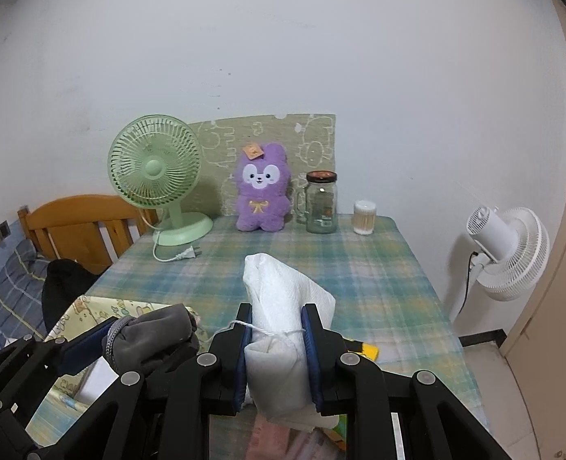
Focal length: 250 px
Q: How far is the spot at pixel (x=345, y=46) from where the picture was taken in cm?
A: ~49.6 cm
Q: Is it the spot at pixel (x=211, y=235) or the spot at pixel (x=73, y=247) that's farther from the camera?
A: the spot at pixel (x=73, y=247)
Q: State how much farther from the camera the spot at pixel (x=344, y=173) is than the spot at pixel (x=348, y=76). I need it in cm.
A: ~11.7 cm
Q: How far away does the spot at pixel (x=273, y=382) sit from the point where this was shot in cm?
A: ~7.8 cm
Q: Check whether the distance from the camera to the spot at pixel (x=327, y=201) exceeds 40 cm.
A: yes
